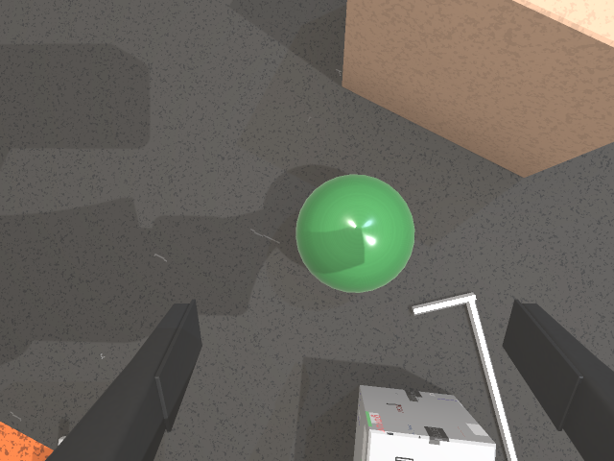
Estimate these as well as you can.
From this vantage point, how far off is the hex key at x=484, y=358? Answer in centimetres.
The distance from the camera to the hex key at x=484, y=358 is 18.2 cm.

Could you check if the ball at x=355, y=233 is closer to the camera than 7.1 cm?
no

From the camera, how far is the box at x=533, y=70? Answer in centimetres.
The camera is separated from the box at x=533, y=70 by 11.7 cm.

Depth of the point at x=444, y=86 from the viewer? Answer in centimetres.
In this image, the depth of the point at x=444, y=86 is roughly 15.0 cm.

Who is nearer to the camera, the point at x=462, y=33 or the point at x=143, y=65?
In the depth comparison of the point at x=462, y=33 and the point at x=143, y=65, the closer one is the point at x=462, y=33.

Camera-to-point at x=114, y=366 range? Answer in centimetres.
The distance from the camera to the point at x=114, y=366 is 19.8 cm.

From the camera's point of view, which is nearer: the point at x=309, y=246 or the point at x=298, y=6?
Of the point at x=309, y=246 and the point at x=298, y=6, nearest the camera position is the point at x=309, y=246.

